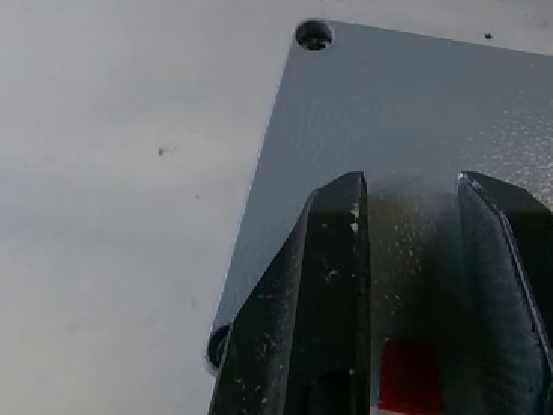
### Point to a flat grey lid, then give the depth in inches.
(x=475, y=130), 4.1 inches

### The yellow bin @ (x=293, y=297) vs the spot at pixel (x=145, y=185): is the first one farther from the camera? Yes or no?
I don't see the yellow bin anywhere in the frame.

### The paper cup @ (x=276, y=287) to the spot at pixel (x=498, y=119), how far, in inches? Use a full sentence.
No paper cup in view, so I can't say.

